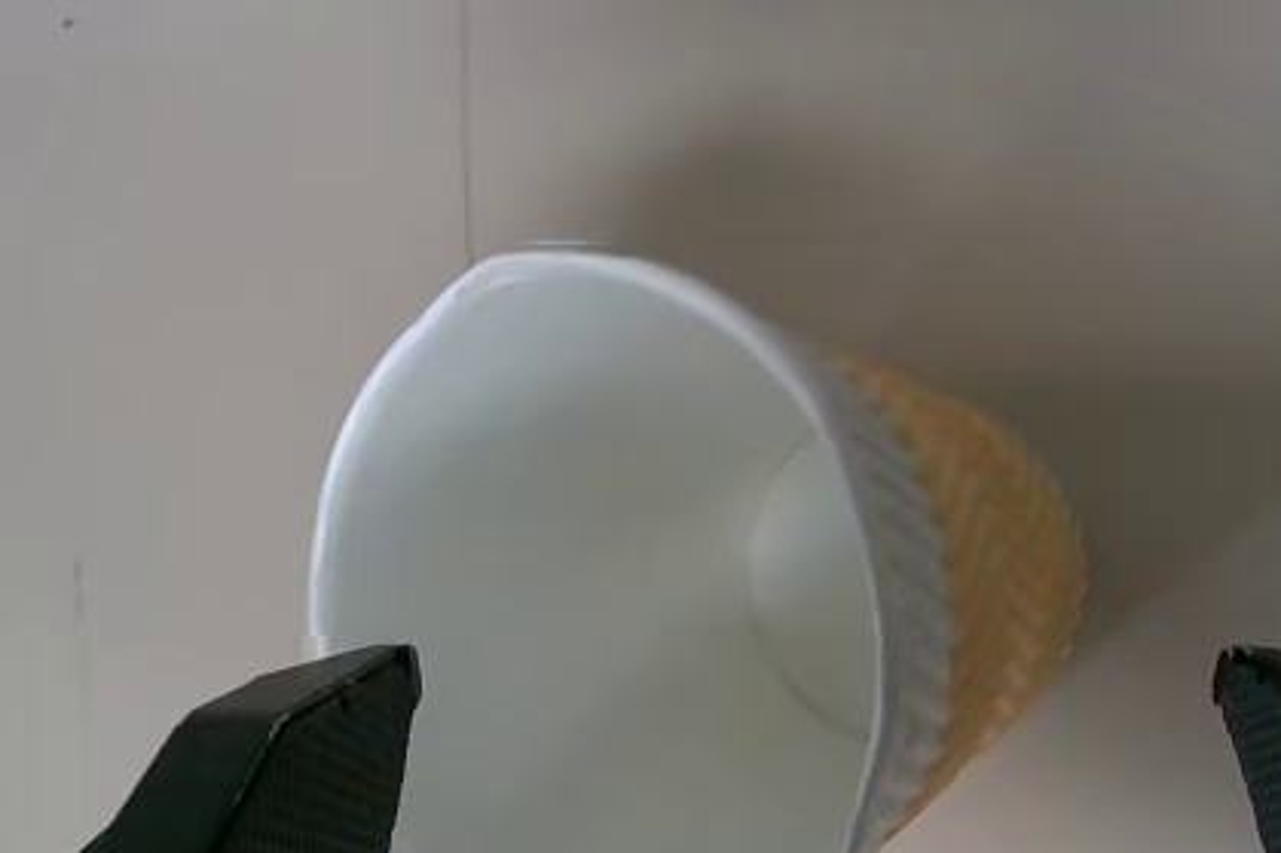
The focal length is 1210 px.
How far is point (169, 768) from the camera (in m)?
0.071
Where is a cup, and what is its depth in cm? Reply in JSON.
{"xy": [689, 661], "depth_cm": 19.1}
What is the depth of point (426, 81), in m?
0.252
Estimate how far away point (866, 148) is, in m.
0.197
